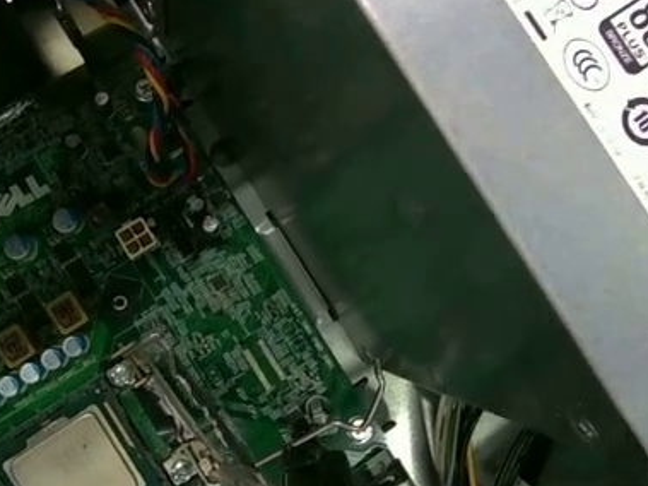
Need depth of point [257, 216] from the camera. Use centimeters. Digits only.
23.3

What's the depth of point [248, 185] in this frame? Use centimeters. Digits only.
23.5

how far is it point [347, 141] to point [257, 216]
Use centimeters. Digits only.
11.3

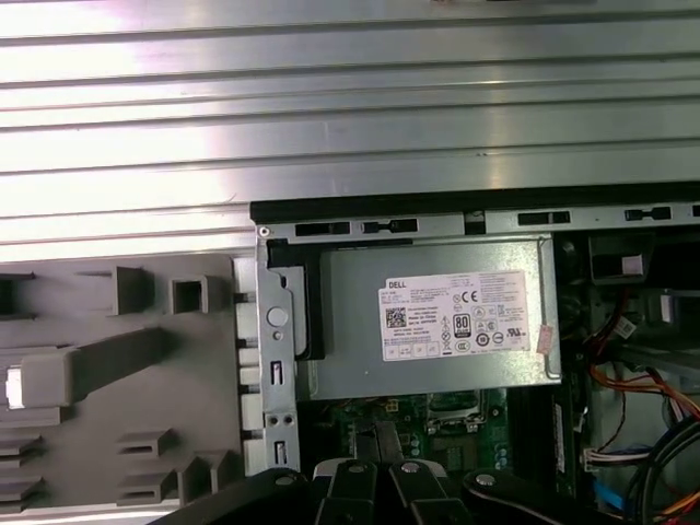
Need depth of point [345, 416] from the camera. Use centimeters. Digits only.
35.9

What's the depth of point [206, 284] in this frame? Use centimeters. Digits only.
33.5

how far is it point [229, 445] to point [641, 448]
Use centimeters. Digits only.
32.6

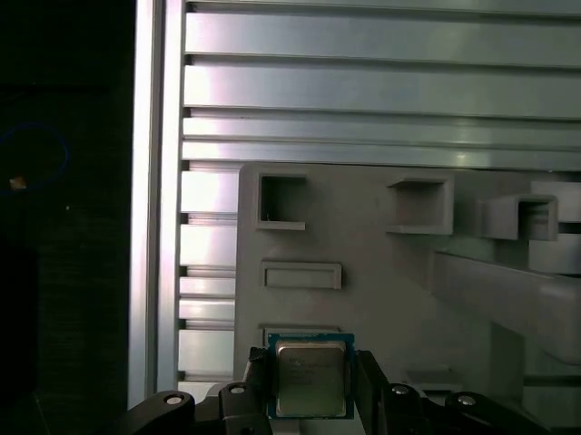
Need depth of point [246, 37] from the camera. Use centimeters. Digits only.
26.8

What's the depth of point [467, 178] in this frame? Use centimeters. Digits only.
26.6

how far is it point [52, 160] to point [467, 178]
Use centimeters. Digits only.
122.8

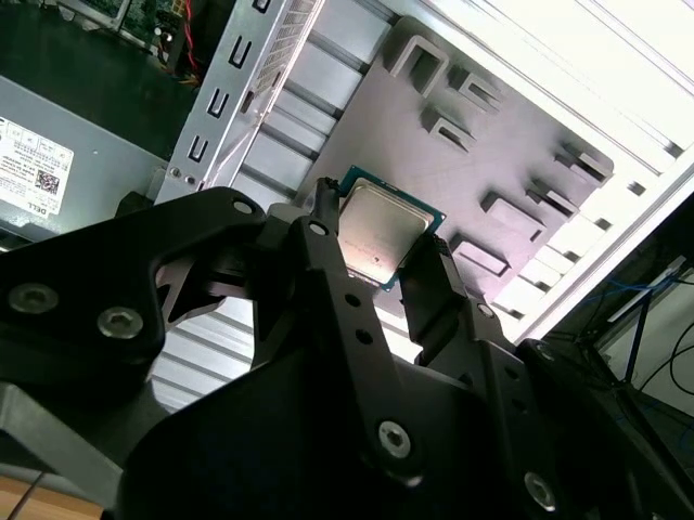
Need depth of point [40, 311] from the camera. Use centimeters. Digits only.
6.5

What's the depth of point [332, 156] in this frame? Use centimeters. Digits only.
35.5

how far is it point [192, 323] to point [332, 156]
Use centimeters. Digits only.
23.5

